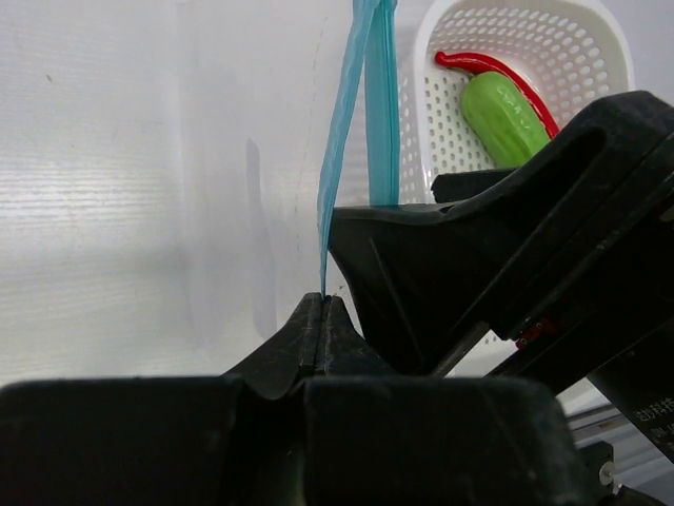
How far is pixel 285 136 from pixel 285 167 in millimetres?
24

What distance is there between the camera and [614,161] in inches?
2.93

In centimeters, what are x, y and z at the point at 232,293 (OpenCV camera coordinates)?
(-8.5, 2.7, 32.4)

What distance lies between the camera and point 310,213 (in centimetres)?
34.4

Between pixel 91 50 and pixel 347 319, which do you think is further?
pixel 91 50

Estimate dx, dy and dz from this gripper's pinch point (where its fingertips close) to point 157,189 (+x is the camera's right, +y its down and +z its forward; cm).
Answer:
(-12.6, -6.7, 14.8)

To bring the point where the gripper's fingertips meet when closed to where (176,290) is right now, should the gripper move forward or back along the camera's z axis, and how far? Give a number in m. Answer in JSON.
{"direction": "forward", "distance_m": 0.158}

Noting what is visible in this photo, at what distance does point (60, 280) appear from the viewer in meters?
0.277

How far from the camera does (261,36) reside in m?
0.319

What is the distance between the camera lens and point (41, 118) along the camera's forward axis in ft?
0.874

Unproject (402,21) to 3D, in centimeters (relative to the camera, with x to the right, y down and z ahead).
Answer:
(5.6, -21.2, 36.6)

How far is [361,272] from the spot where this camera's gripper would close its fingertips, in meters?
0.018

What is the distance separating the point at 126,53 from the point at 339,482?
33.4cm

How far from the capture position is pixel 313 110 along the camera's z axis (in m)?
0.340

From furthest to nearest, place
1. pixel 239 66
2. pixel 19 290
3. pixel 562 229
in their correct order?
1. pixel 239 66
2. pixel 19 290
3. pixel 562 229

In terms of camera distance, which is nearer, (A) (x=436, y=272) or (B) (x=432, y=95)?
(A) (x=436, y=272)

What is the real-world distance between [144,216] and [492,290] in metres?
0.264

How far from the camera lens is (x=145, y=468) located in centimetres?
3.0

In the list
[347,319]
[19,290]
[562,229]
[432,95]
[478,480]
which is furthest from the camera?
[432,95]

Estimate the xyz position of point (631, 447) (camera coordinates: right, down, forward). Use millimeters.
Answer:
(388, 250, 542)

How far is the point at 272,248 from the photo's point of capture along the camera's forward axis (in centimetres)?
33.4

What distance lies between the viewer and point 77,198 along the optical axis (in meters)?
0.277

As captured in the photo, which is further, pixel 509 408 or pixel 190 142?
pixel 190 142

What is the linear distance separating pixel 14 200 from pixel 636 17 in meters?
0.661

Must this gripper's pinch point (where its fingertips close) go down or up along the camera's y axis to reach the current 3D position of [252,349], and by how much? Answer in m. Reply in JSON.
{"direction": "down", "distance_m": 0.057}

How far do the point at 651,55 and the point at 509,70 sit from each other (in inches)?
10.59

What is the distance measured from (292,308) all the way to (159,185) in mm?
140
